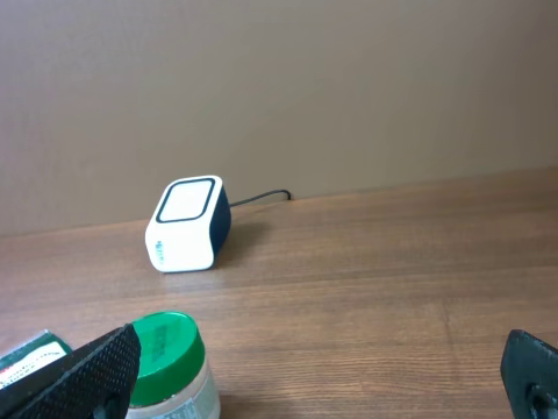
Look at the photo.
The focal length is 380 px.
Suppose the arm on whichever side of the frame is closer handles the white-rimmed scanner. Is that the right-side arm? no
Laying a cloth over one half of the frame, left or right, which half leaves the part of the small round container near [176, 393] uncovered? right
